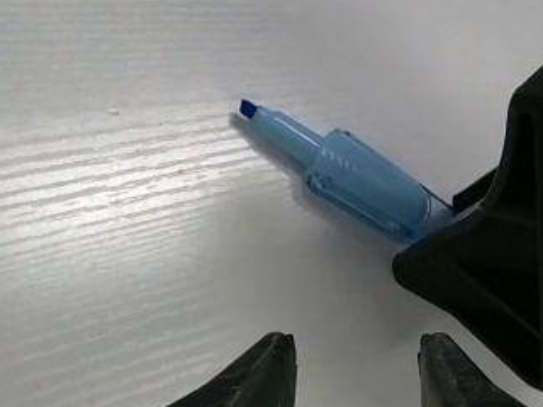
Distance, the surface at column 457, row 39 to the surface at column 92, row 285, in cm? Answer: About 19.6 cm.
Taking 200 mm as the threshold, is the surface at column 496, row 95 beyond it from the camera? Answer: Yes.
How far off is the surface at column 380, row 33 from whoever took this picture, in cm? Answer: About 28.6 cm.
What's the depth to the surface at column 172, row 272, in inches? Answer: About 8.6 in.
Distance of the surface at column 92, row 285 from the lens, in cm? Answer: About 20.8 cm.
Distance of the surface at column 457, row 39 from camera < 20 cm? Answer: No.
